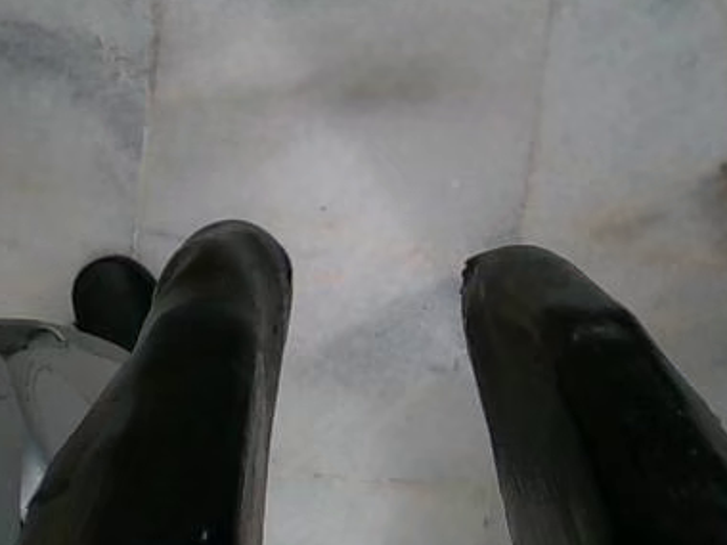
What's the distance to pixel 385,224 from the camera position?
62.5 cm.

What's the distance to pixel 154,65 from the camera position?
58.4 cm.

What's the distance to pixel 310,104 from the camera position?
60.6 cm.

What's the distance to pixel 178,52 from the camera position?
58.6 cm.

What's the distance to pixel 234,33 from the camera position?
59.1 cm.

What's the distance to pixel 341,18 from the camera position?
60.3 cm.

